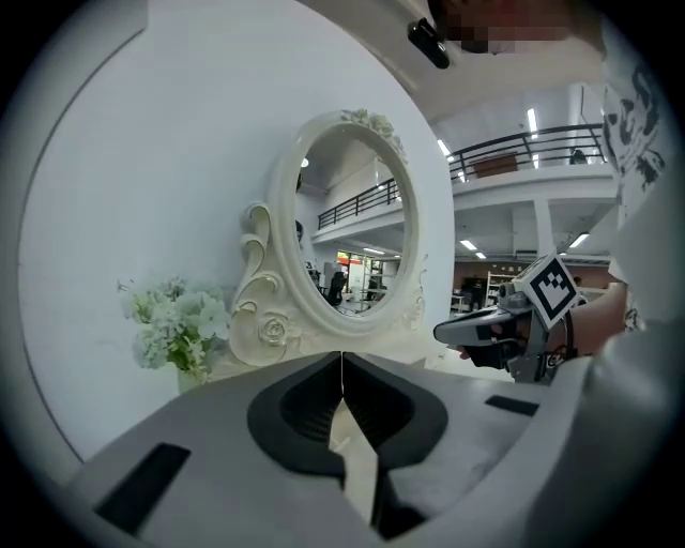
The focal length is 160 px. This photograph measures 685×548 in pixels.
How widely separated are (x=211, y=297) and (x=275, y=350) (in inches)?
6.74

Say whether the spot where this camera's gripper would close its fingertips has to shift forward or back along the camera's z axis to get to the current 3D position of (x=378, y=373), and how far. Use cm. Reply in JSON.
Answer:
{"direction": "back", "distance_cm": 3.5}

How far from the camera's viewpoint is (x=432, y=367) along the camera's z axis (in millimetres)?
483

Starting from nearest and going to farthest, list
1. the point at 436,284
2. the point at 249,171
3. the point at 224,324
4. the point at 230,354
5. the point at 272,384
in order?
the point at 272,384 → the point at 224,324 → the point at 230,354 → the point at 249,171 → the point at 436,284

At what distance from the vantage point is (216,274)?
0.268m

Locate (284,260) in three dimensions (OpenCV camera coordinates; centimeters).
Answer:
(-10.6, -2.6, 28.8)

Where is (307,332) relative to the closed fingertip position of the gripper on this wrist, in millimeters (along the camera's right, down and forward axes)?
(-82, 73, 228)

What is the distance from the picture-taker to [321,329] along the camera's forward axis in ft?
1.168

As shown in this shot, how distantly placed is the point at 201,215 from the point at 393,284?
576 mm

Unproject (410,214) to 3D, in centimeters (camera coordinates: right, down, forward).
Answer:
(26.5, -23.1, 57.4)

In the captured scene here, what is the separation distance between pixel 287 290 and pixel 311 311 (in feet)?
0.225

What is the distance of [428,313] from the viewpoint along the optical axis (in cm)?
67.5

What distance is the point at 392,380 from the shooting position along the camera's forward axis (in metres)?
0.066

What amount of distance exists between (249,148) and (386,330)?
0.618 meters

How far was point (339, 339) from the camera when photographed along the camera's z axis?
0.388 m

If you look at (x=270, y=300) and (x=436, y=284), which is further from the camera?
(x=436, y=284)

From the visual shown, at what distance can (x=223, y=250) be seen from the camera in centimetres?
27.3

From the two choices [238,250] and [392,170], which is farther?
[392,170]

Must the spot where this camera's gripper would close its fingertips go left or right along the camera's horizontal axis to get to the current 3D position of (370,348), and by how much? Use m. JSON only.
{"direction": "right", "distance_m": 0.079}

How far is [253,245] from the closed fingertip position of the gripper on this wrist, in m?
0.245

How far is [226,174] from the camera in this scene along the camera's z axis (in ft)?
0.851

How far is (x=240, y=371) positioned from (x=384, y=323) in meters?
0.391

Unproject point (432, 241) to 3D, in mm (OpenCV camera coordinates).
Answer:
(424, -155, 687)

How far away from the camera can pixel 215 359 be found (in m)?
0.230

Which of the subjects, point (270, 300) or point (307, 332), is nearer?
point (270, 300)

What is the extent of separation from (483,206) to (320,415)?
10.858ft

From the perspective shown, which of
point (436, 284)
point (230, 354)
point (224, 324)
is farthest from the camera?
point (436, 284)
